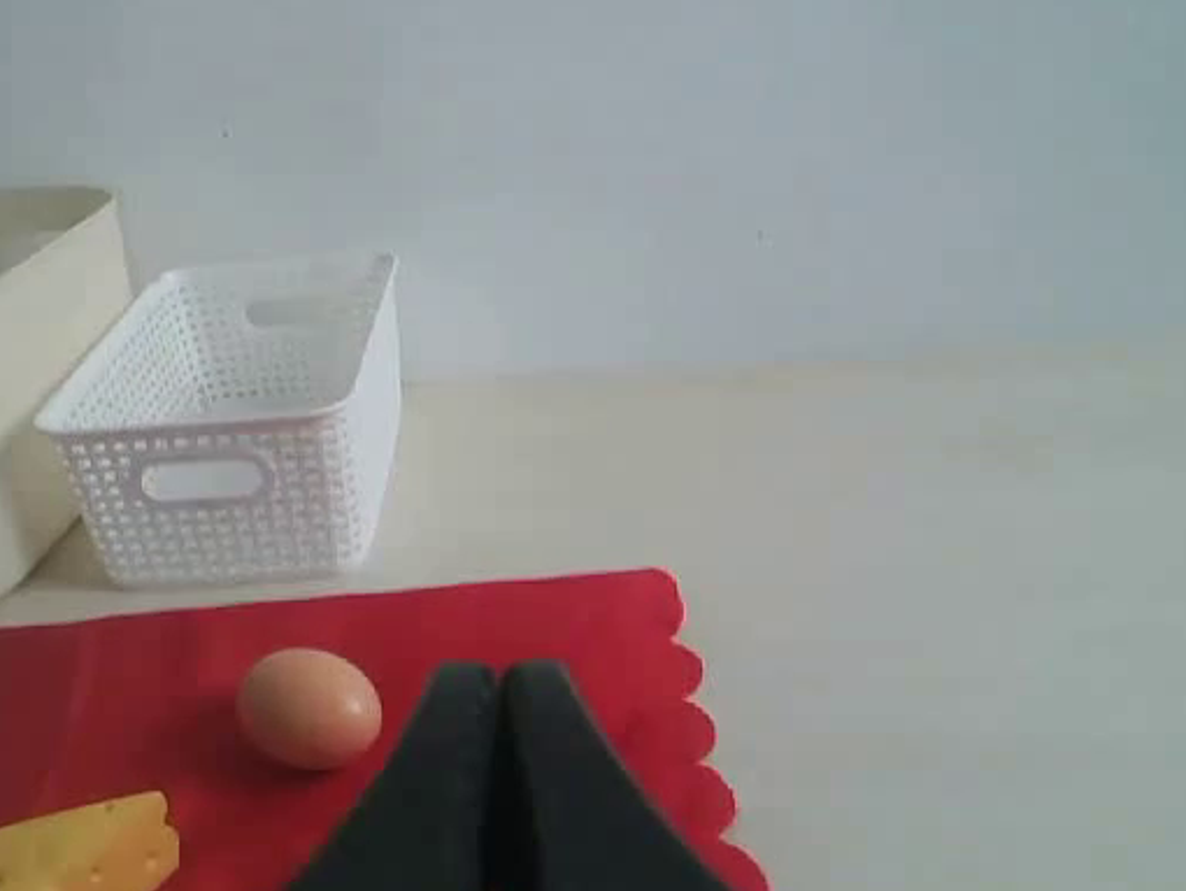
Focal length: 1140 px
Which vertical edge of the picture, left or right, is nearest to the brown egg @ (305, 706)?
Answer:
left
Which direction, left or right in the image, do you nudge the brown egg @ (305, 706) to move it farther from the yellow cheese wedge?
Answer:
right
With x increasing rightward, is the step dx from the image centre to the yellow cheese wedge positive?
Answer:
no
